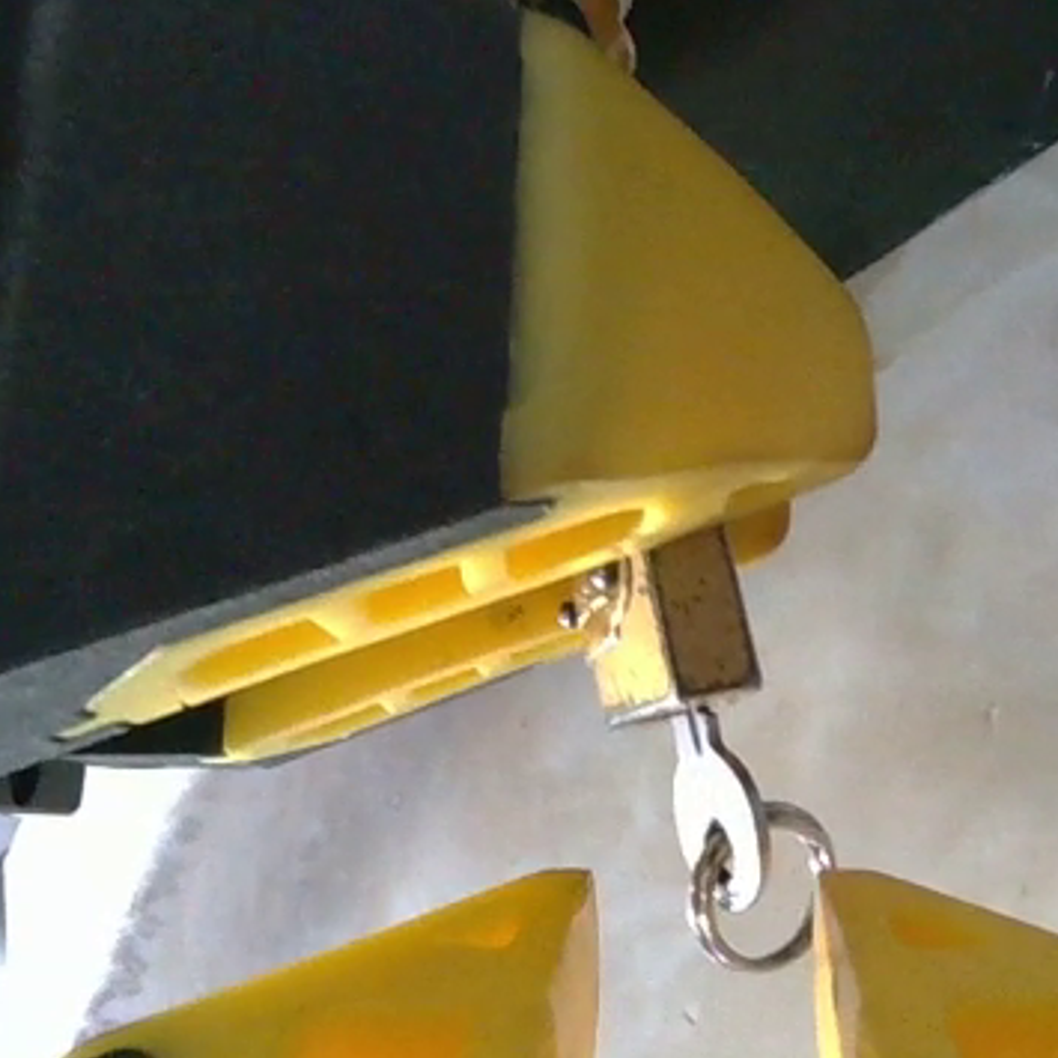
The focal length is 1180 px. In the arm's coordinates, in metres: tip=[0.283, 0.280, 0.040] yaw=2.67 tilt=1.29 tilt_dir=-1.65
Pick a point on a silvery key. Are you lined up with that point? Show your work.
Silvery key: at (707, 803)
Where the gripper would land if lowered vertically: (708, 929)
Offset right in the image ~ -0.001 m
Offset up in the image ~ 0.010 m
Image right, in the arm's axes = (cos(yaw), sin(yaw)) = (cos(2.67), sin(2.67)) = (-0.891, 0.454)
Image up, in the arm's axes = (-sin(yaw), cos(yaw)) = (-0.454, -0.891)
Move = offset right * image right + offset up * image up = -0.001 * (-0.891, 0.454) + 0.010 * (-0.454, -0.891) = (-0.004, -0.009) m
New position = tip + move = (0.283, 0.280) + (-0.004, -0.009) = (0.279, 0.271) m
Length of the move = sqrt((-0.004)**2 + (-0.009)**2) = 0.010 m
Lined up (within 0.02 m)? 0.010 < 0.02, so yes
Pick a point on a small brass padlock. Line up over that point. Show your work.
Small brass padlock: at (701, 618)
Where the gripper would land if lowered vertically: (708, 929)
Offset right in the image ~ 0.011 m
Offset up in the image ~ 0.021 m
Image right, in the arm's axes = (cos(yaw), sin(yaw)) = (cos(2.67), sin(2.67)) = (-0.891, 0.454)
Image up, in the arm's axes = (-sin(yaw), cos(yaw)) = (-0.454, -0.891)
Move = offset right * image right + offset up * image up = 0.011 * (-0.891, 0.454) + 0.021 * (-0.454, -0.891) = (-0.019, -0.014) m
New position = tip + move = (0.283, 0.280) + (-0.019, -0.014) = (0.264, 0.266) m
Length of the move = sqrt((-0.019)**2 + (-0.014)**2) = 0.024 m
Lined up to begin with (within 0.02 m)? 0.024 >= 0.02, so no
